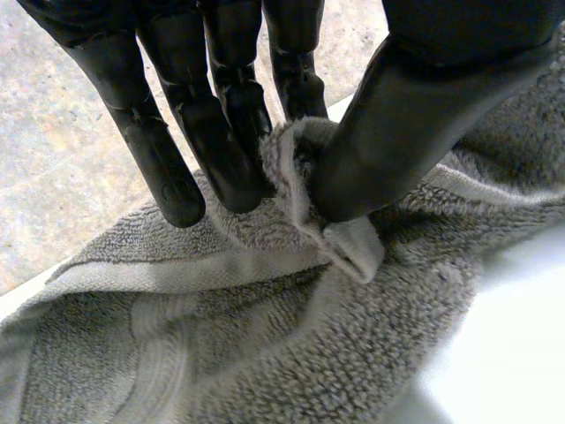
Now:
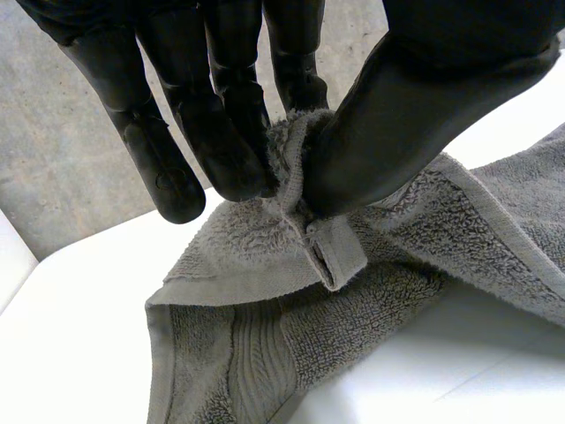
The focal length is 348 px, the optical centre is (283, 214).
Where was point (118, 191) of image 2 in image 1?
[45, 226]
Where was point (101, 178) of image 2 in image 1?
[19, 214]
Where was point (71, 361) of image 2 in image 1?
out of view
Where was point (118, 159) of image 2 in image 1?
[38, 187]
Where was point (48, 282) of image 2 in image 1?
out of view
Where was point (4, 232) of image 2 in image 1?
out of view
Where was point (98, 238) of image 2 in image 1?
[26, 288]
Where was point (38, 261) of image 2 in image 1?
out of view
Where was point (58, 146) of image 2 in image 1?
out of view
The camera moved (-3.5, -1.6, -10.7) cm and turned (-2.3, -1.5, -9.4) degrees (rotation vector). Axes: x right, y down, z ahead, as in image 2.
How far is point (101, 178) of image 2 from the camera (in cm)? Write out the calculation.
Same point in image 1: (19, 214)
Lens distortion: small
Corrected for the turn = (19, 214) rotated by (2.3, 1.5, 9.4) degrees = (37, 158)
Disparity in x = 37 - 101 = -64 px
Pixels from centre = 37 - 283 = -246 px
Depth = (focal length * move right - pixels from centre * move ahead) / disparity = (348 * (-3.5) - (-246) * (-10.7)) / (-64) = (-1218 - 2632.2) / (-64) = -3850.2 / (-64) = 60.2 cm
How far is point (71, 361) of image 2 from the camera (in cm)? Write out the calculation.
Same point in image 1: out of view, so can't triangulate
Depth ~ 32.6 cm
